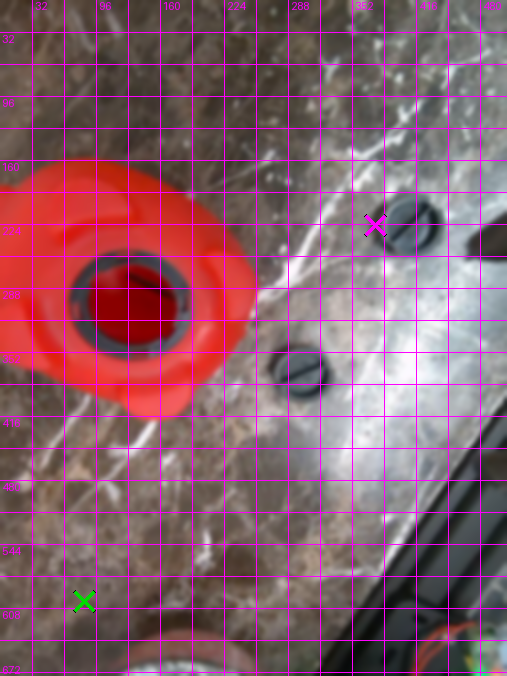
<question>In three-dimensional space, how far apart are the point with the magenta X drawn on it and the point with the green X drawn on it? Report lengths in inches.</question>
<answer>Approx. 12.4 inches</answer>
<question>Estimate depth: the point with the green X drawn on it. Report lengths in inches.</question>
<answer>Approx. 11.2 inches</answer>
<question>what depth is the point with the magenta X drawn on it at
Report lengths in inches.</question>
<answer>Approx. 9.8 inches</answer>
